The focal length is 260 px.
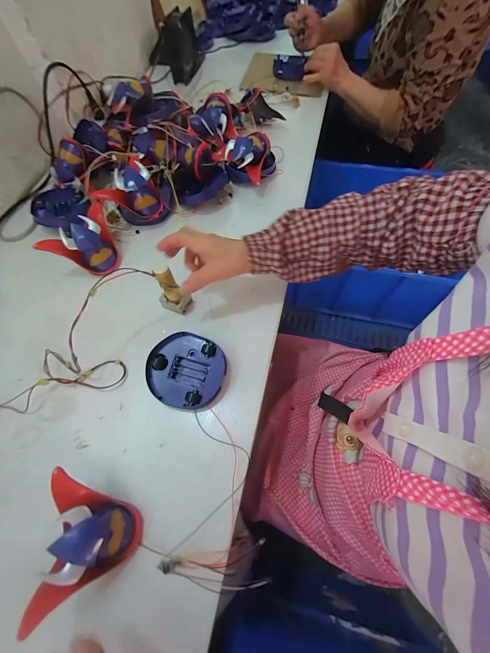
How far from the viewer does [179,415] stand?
1.214 ft

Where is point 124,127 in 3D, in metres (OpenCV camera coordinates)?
(-0.250, -0.411, 0.575)

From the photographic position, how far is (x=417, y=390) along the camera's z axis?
24.8 cm

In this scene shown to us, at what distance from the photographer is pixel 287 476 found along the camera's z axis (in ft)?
1.503

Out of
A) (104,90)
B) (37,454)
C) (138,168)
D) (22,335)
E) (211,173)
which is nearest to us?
(37,454)

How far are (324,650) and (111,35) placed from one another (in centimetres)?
140.7

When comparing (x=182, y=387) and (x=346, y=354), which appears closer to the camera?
(x=182, y=387)

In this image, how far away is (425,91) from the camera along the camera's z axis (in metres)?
0.628

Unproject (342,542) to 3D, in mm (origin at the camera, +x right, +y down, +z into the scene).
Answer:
(144, 322, 371)

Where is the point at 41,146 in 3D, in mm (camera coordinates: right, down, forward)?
(-445, -391, 604)

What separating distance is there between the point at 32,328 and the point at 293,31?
39.29 inches

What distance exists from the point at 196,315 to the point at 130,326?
107 millimetres

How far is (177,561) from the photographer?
0.880 ft

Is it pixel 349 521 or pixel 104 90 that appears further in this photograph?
pixel 104 90

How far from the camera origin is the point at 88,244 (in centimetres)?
44.4

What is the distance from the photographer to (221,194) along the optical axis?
21.78 inches

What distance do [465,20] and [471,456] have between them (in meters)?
0.864

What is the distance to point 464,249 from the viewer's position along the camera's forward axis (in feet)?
0.907

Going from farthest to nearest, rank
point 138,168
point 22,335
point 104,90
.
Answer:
point 104,90
point 138,168
point 22,335

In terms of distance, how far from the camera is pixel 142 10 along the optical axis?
29.96 inches

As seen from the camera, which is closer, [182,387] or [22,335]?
[182,387]

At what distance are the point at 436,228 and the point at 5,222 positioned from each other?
745 millimetres

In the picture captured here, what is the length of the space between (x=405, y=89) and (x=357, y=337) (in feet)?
1.984
